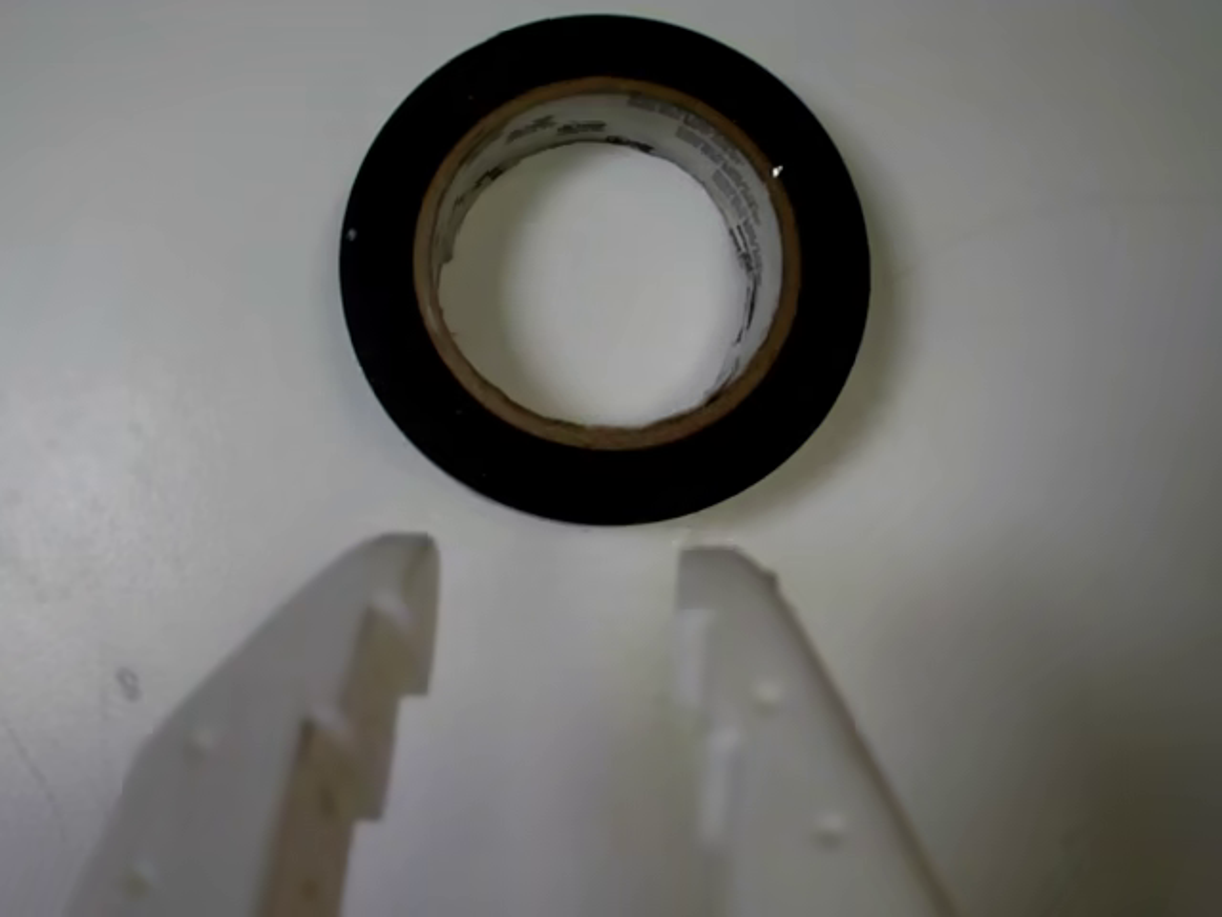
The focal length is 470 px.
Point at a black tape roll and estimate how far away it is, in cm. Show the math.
Location: (545, 467)
Edge pixels: (340, 269), (867, 269)
Apparent span = 867 - 340 = 527 px
Real span: about 19.7 cm
Depth = focal length * real span / apparent span = 470 * 19.7 / 527 = 17.6 cm
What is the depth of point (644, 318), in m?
0.194
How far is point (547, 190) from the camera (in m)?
0.197
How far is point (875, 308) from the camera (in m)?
0.194
